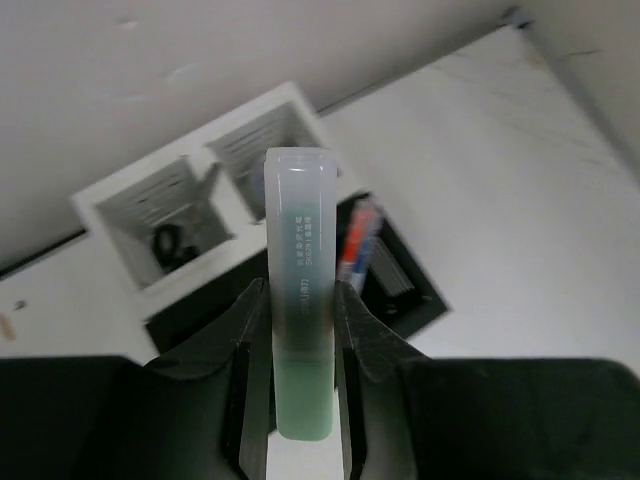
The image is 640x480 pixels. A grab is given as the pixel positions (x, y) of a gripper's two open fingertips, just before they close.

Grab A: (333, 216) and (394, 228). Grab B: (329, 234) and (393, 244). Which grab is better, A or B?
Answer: A

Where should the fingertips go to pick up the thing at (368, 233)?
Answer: [[336, 216], [391, 223]]

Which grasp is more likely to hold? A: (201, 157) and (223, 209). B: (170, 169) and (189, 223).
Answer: A

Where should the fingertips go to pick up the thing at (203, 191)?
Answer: [[203, 167], [222, 199]]

